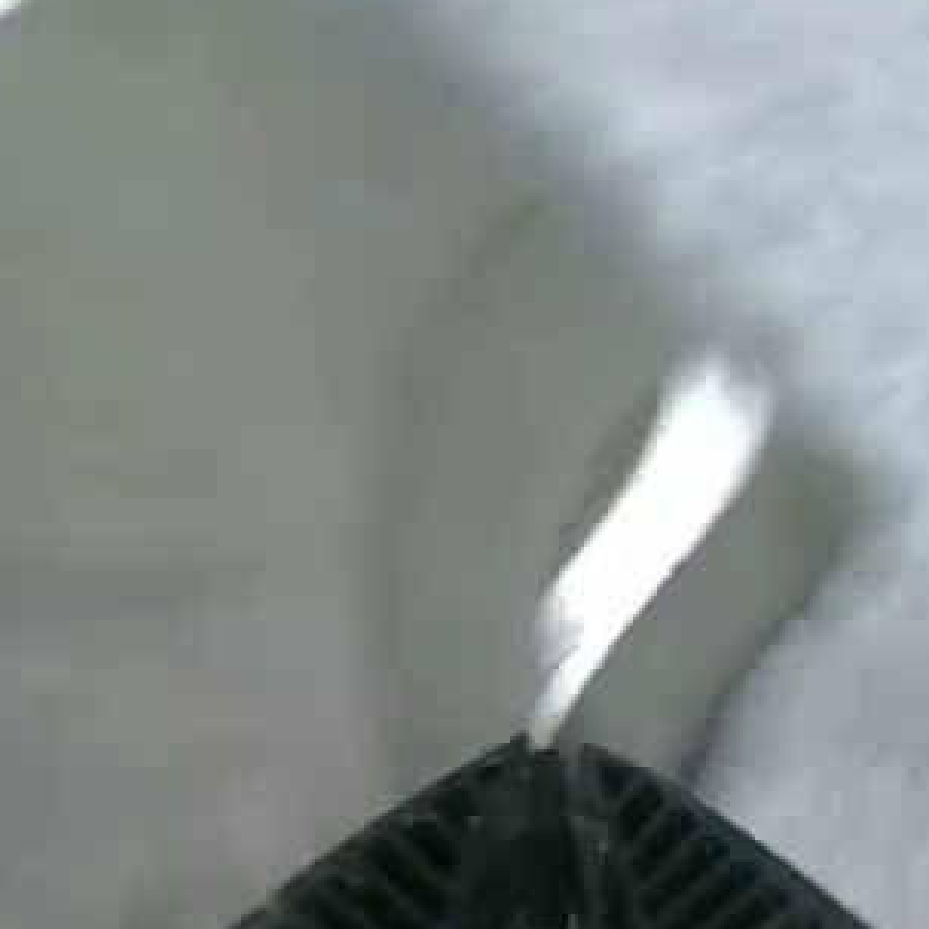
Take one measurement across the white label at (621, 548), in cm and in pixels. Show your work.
Physical span: about 1.2 cm
Edge pixels: (587, 528), (672, 577)
Apparent span = sqrt((672 - 587)^2 + (577 - 528)^2) = 98 px
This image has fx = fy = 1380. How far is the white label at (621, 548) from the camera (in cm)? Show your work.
Depth = focal length * physical span / apparent span = 1380 * 1.2 / 98 = 16.9 cm
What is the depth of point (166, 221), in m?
0.149
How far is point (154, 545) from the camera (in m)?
0.159
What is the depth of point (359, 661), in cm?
16.4
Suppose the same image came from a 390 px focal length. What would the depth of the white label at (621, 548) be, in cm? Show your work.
Depth = focal length * physical span / apparent span = 390 * 1.2 / 98 = 4.8 cm
